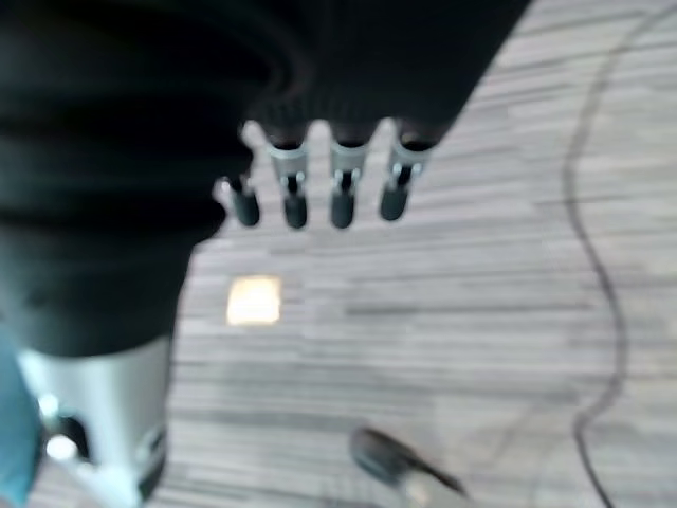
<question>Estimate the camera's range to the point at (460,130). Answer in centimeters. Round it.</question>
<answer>77 centimeters.</answer>
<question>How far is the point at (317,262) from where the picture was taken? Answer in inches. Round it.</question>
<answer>28 inches.</answer>
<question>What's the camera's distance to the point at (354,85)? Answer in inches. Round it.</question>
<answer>3 inches.</answer>
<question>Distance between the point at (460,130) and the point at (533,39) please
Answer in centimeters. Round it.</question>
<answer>35 centimeters.</answer>
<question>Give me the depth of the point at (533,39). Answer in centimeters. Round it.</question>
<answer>84 centimeters.</answer>
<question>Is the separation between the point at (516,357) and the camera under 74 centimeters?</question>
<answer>Yep.</answer>
